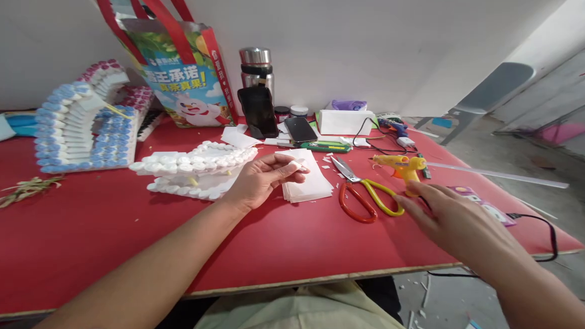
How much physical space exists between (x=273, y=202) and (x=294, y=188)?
5.4cm

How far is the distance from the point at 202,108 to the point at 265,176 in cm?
34.2

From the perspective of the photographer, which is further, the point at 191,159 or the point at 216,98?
the point at 216,98

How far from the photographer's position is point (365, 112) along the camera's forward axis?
0.467m

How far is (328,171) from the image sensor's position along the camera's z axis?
367 mm

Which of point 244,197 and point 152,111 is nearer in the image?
point 244,197

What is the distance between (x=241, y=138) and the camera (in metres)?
0.394

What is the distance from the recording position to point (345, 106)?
49.7 cm

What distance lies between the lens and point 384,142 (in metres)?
0.465

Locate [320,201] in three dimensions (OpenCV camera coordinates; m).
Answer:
(0.054, 0.096, 0.301)

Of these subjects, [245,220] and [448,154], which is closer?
[245,220]

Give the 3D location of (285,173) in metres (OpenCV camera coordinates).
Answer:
(-0.011, 0.018, 0.236)

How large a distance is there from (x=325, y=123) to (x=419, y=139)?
298 mm

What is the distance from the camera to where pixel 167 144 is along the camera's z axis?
42.1cm

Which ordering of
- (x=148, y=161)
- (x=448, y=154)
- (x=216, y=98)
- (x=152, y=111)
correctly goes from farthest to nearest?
(x=152, y=111), (x=448, y=154), (x=216, y=98), (x=148, y=161)

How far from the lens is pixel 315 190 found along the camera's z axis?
301 mm

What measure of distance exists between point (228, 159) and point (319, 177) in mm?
192

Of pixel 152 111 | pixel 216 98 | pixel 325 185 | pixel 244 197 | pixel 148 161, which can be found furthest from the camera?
pixel 152 111

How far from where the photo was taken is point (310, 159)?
1.214 ft

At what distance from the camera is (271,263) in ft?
0.700

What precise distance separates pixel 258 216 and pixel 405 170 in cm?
30.3

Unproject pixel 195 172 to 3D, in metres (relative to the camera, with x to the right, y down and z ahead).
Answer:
(-0.168, 0.018, 0.268)

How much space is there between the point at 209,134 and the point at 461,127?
2.297 metres
